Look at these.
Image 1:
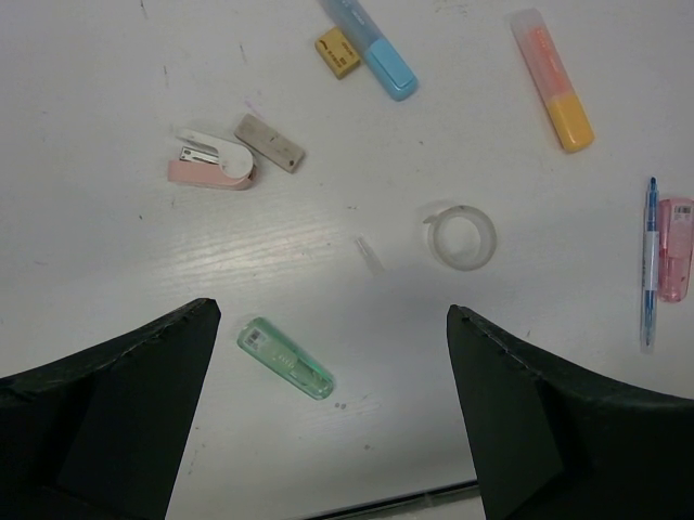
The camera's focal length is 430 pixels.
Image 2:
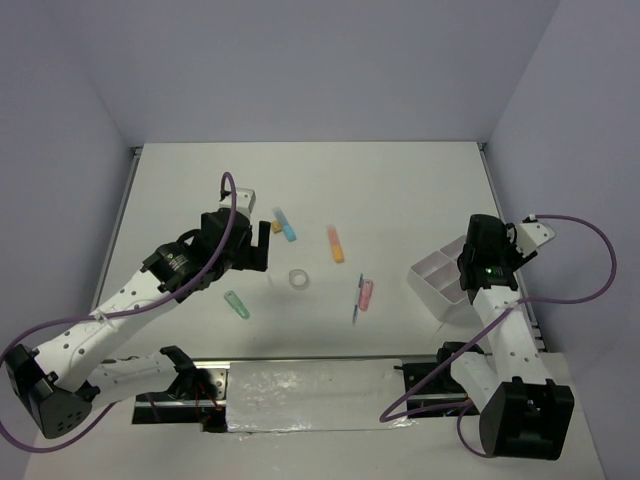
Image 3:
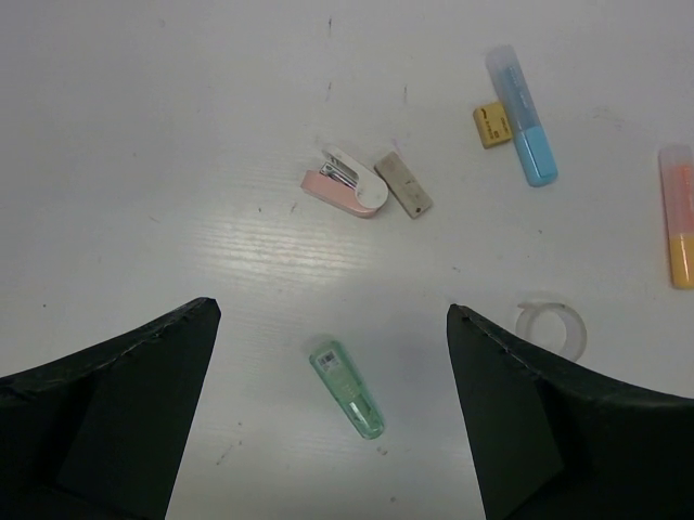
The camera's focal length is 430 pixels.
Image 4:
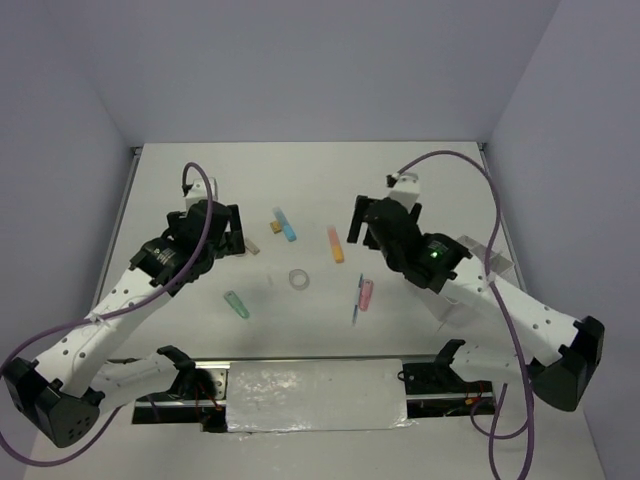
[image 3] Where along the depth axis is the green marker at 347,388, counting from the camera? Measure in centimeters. 33.5 cm
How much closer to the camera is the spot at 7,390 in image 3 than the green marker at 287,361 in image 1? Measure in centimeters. 26.1 cm
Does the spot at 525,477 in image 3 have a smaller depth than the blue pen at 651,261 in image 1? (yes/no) yes
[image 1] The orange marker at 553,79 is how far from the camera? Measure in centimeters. 33.2 cm
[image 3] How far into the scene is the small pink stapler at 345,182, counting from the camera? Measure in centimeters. 33.1 cm
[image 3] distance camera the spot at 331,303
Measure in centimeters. 35.0 cm
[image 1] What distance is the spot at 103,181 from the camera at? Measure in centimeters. 33.8 cm
